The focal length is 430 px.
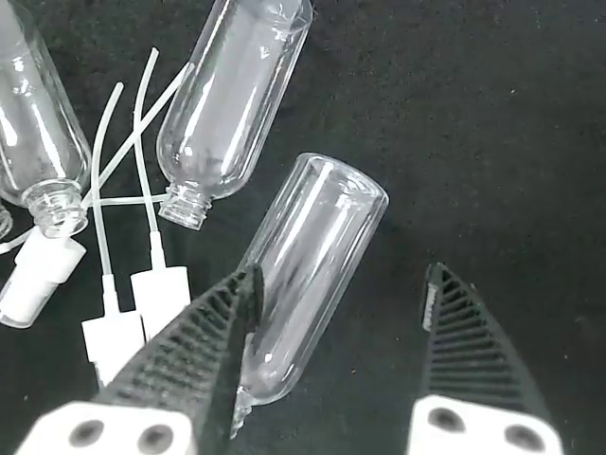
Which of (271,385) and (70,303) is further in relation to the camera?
(70,303)

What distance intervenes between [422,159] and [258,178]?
2.99 inches

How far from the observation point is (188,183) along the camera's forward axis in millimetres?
175

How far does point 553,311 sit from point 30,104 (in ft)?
0.767

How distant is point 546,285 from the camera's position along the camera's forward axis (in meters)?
0.181

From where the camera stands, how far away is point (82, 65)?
8.57 inches

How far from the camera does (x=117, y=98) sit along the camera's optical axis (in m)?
0.213

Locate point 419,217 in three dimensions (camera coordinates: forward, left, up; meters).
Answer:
(0.190, -0.054, 0.002)

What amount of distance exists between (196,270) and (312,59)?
0.379 ft

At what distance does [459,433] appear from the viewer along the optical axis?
73mm

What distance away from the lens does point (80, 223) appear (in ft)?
0.619

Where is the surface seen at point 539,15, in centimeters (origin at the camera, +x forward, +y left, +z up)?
(20.8, -11.7, 10.0)

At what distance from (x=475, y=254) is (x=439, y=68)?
90 mm

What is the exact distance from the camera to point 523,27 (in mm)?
207

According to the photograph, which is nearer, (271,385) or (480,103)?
(271,385)

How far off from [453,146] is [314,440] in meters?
0.140

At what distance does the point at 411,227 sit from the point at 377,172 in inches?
1.17

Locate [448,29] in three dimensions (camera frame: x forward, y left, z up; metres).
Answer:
(0.209, -0.073, 0.093)

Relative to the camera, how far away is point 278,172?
0.199 m

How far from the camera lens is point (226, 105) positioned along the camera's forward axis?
17.7 cm
